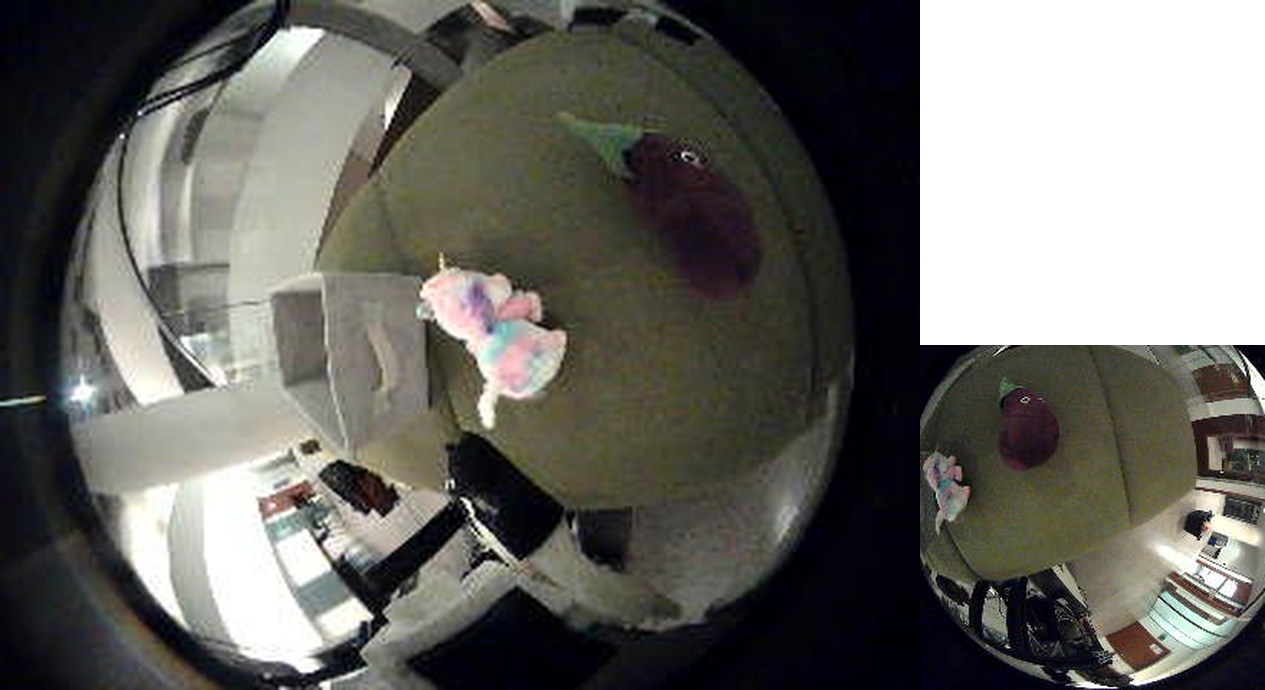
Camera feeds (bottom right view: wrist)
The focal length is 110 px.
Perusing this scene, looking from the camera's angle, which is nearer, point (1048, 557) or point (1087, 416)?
point (1087, 416)

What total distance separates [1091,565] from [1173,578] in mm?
2314

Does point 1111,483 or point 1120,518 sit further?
point 1120,518

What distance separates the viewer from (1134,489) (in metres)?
0.289

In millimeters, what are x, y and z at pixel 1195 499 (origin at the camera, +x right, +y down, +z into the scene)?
(1838, -214, 1412)

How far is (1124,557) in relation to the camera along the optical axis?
1126mm

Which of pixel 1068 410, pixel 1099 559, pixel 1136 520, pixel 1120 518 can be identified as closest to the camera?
pixel 1068 410

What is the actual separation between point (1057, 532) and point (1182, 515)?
182.3cm

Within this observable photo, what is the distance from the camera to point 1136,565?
4.191 feet

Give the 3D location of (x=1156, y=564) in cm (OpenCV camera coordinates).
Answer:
(97.2, 78.6, 150.7)

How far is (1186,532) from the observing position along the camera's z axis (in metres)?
1.620

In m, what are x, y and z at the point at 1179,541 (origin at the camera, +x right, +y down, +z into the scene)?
(1.524, 0.511, 1.592)

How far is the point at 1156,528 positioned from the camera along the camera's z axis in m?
1.169

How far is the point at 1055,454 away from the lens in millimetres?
189

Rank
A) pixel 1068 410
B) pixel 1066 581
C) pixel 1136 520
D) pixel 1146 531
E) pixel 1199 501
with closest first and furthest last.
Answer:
pixel 1068 410 → pixel 1136 520 → pixel 1066 581 → pixel 1146 531 → pixel 1199 501

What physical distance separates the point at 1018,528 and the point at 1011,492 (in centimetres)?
7.9

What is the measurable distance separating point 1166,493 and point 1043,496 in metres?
0.417

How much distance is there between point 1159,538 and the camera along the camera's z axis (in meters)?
1.265

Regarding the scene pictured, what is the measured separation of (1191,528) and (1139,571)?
3.633 ft

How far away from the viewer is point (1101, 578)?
1.133 meters

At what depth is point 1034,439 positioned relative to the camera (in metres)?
0.096

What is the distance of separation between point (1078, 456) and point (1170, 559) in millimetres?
2332

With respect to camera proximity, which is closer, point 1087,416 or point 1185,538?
point 1087,416
